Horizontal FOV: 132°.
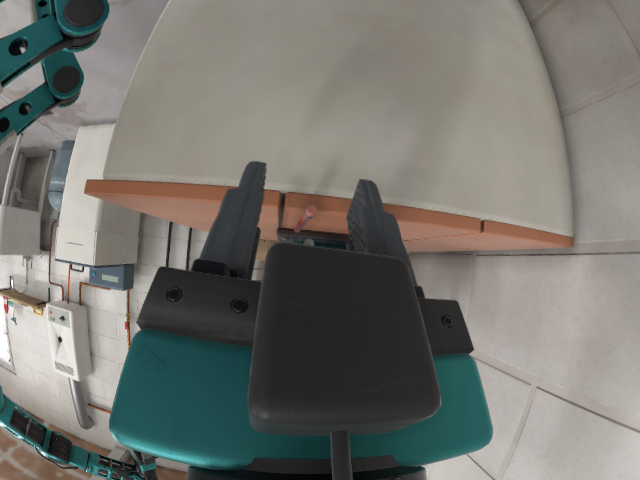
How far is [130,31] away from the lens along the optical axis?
553 mm

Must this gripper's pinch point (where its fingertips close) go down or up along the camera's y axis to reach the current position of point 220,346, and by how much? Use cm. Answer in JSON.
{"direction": "down", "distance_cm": 5.2}

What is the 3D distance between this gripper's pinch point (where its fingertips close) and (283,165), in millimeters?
67

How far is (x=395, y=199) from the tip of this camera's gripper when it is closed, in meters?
0.097

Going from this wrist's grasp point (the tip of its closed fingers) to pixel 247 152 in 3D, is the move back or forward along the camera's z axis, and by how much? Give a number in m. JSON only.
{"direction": "forward", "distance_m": 0.052}

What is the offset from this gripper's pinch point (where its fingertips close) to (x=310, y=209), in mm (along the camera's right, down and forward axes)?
(0, 7, 31)

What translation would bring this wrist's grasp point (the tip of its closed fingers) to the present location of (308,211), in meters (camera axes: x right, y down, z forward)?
(-0.002, 0.009, 0.031)

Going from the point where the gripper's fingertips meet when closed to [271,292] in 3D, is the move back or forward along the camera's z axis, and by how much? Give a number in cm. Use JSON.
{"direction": "back", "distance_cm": 10.9}

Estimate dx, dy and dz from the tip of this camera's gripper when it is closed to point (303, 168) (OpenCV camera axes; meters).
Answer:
(-0.007, -0.028, 0.058)

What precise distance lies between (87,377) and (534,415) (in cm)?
272.5

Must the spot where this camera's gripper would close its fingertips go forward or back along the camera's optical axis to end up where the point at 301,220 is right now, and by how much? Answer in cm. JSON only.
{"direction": "forward", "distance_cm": 8.3}

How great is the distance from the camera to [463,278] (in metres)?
0.525

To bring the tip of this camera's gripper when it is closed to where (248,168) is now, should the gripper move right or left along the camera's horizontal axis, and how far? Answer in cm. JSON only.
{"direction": "left", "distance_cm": 3.0}

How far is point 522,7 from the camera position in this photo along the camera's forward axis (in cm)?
29.0

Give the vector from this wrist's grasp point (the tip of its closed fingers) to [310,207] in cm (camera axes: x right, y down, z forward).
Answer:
(0.0, 0.6, 3.1)

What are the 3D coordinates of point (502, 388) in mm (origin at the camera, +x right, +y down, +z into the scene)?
(308, 251, 352)

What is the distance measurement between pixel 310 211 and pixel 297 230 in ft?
0.437

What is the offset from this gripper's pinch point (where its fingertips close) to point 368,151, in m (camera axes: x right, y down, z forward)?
(0.047, -0.046, 0.067)

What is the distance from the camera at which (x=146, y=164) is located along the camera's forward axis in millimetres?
195
